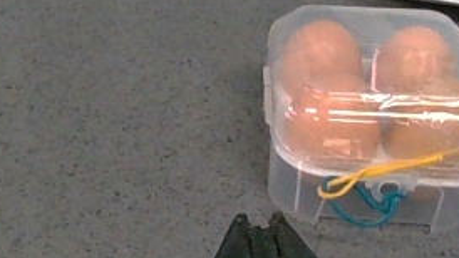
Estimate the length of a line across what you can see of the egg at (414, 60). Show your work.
True size: about 3.6 cm
Edge pixels: (374, 60), (454, 60)
Apparent size = 454 - 374 = 80 px
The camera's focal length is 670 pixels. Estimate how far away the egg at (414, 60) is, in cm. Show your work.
Depth = focal length * true size / apparent size = 670 * 3.6 / 80 = 30.1 cm
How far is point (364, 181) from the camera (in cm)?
28.4
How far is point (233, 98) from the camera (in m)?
0.383
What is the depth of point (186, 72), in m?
0.403
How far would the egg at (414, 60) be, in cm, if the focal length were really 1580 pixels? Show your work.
Depth = focal length * true size / apparent size = 1580 * 3.6 / 80 = 71.1 cm
